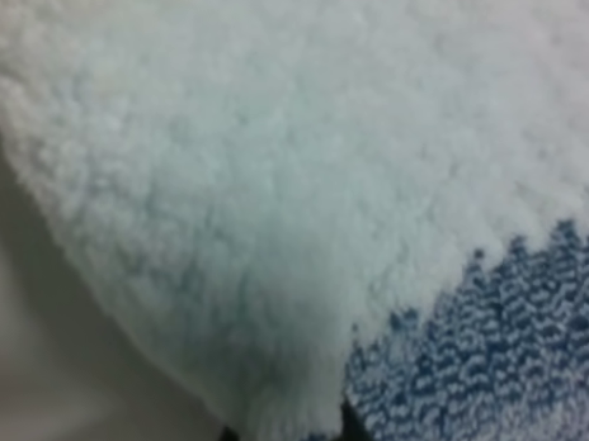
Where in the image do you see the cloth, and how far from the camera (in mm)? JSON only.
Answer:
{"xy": [297, 131], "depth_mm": 103}

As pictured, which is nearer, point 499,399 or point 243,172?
point 243,172

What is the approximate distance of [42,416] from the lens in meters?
0.107

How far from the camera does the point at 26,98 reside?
91 millimetres

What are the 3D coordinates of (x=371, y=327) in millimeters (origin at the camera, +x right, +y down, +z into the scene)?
(12, 16, 117)

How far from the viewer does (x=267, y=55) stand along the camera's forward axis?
0.099 meters

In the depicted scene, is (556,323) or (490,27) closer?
(490,27)

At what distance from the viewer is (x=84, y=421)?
0.113 m

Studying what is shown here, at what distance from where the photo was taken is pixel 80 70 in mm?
90

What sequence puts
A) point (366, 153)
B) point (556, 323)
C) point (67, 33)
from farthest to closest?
point (556, 323) → point (366, 153) → point (67, 33)

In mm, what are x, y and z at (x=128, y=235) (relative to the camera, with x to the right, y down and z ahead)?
(-21, 2, 98)

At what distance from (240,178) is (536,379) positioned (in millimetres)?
69

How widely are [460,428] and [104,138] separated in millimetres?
79

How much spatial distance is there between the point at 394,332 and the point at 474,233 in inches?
0.78

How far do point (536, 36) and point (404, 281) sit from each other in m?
0.040

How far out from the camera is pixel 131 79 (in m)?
0.093

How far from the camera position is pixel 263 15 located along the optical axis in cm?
9.7

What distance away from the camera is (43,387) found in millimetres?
111
